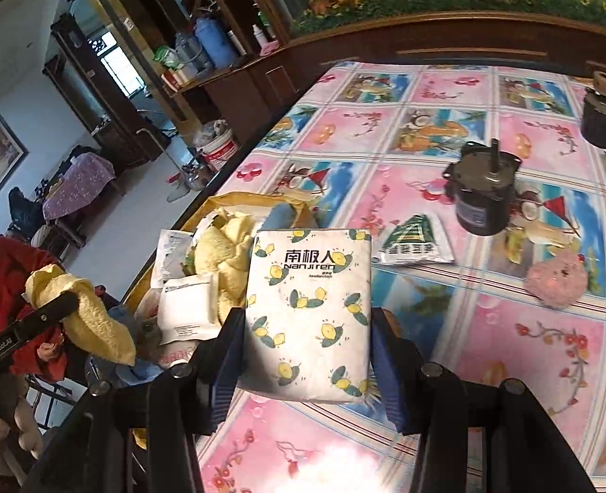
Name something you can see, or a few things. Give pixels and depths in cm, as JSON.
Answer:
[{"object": "pink fluffy ball", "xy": [556, 279], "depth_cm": 15.5}, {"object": "counter", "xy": [522, 344], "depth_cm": 16.6}]

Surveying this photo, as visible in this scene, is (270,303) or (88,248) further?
(88,248)

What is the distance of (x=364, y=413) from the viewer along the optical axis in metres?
0.191

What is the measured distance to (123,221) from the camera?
262.5 cm

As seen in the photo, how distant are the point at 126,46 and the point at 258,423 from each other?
99.54 inches

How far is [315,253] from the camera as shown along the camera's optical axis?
0.400 ft

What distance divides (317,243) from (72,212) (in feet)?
13.560

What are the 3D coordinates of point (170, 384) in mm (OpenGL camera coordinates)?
(-37, -39, -69)

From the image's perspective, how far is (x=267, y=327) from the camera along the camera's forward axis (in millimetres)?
111

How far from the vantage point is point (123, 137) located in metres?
3.129

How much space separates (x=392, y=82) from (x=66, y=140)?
16.537 feet

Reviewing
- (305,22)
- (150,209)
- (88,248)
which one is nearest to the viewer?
(305,22)

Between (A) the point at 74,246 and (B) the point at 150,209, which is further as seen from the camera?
(A) the point at 74,246

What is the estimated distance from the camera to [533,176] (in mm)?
240

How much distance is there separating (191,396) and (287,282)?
60mm

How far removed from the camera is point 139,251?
209.0 cm

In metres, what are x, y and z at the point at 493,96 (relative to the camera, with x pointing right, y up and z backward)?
(0.300, 0.233, -0.343)

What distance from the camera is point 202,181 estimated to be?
7.103 ft
